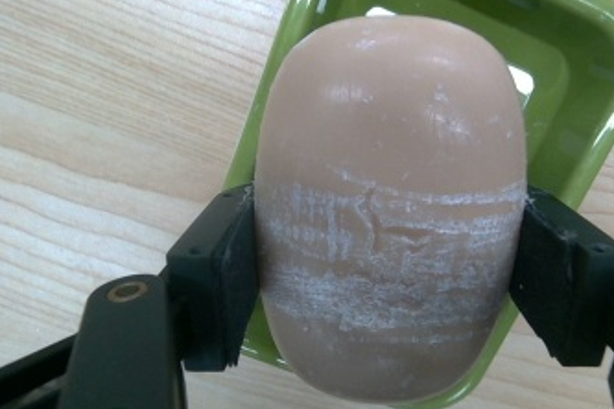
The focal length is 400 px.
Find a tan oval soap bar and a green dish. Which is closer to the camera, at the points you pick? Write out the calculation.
Tan oval soap bar: at (391, 174), depth ≈ 7.1 cm
Green dish: at (559, 28), depth ≈ 11.3 cm
Compare the depths: 7.1 < 11.3
Answer: tan oval soap bar
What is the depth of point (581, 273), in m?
0.069
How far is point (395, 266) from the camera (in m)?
0.076
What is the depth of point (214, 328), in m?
0.069
